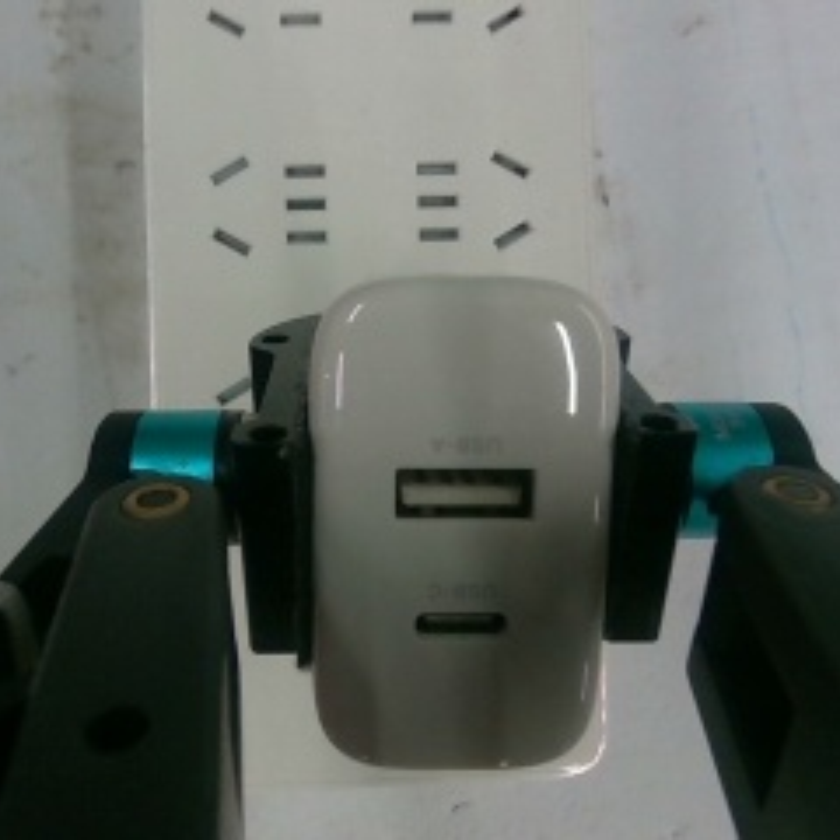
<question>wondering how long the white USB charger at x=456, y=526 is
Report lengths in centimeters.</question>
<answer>~6.0 cm</answer>
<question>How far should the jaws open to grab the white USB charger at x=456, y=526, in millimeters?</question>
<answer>~34 mm</answer>
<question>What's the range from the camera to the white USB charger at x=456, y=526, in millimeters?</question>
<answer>~88 mm</answer>
